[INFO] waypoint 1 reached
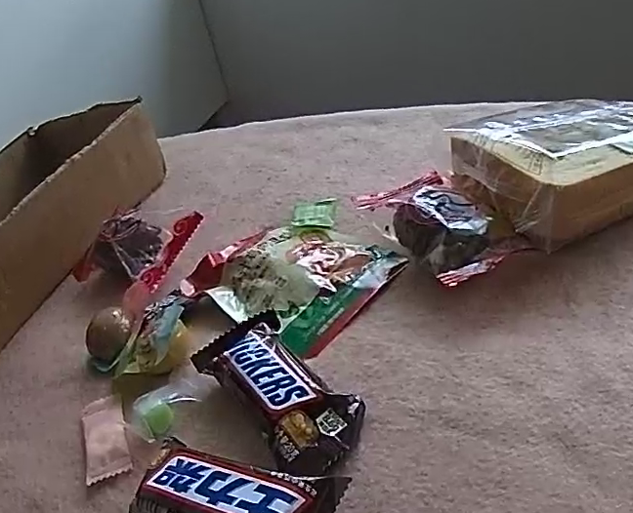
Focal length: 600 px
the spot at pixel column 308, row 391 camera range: 208mm
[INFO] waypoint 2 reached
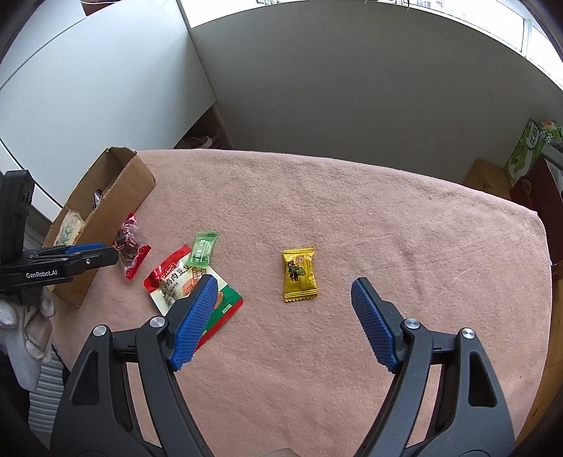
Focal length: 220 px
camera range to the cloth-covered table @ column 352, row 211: 203mm
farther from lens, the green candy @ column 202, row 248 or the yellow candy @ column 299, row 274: the green candy
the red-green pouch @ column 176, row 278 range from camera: 185mm
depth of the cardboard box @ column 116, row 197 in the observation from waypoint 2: 230mm
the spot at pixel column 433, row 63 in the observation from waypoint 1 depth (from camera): 819mm
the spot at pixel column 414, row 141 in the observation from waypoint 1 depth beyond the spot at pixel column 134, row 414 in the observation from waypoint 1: 134mm
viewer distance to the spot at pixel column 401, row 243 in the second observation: 175mm
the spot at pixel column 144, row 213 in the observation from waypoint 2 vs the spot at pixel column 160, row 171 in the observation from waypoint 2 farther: the spot at pixel column 160, row 171 in the observation from waypoint 2
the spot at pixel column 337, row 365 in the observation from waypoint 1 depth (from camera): 239mm
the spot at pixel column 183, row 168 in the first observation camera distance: 446mm
